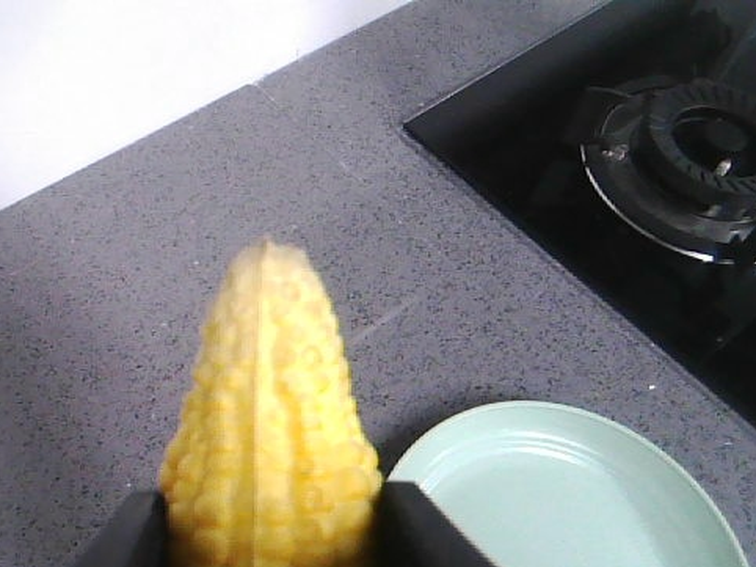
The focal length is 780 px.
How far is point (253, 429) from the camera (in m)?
0.11
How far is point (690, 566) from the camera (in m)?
0.41
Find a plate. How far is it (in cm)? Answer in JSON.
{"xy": [573, 503], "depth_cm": 43.4}
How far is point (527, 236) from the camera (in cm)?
54.4
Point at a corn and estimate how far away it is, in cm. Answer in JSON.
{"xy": [268, 478], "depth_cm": 10.4}
